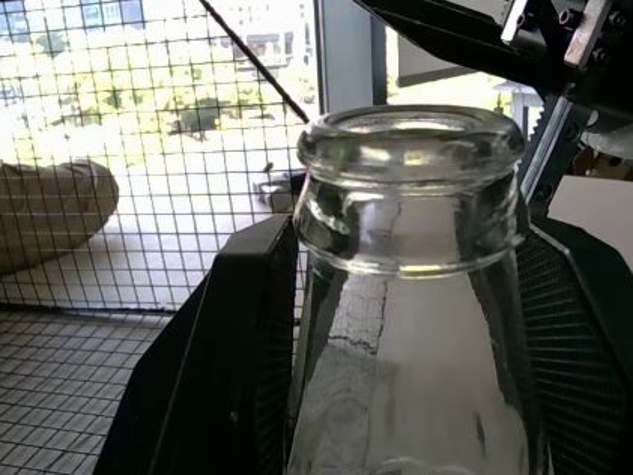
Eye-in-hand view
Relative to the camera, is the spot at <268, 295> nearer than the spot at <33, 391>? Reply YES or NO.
YES
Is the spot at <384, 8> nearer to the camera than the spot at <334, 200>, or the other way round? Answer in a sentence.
Between the spot at <384, 8> and the spot at <334, 200>, the nearer to the camera turns out to be the spot at <334, 200>.
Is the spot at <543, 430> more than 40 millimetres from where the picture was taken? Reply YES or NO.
YES
